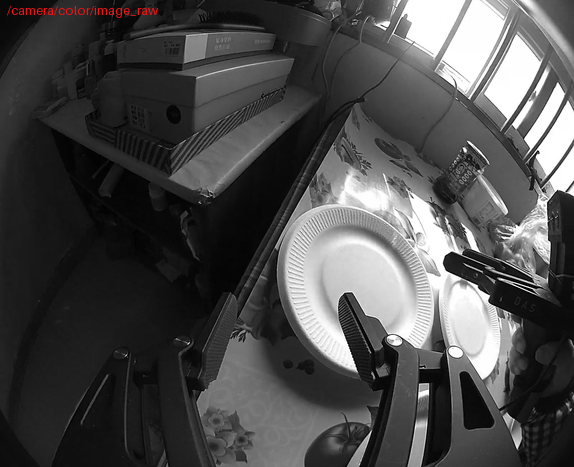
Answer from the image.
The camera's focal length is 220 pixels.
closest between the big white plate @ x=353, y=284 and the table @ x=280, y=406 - the table
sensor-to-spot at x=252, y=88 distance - 27 cm
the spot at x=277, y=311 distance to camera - 17 cm
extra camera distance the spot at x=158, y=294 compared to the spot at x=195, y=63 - 53 cm
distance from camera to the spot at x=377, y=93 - 44 cm
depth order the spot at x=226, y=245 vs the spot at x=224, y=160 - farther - the spot at x=226, y=245
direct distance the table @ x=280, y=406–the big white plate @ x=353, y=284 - 13 cm
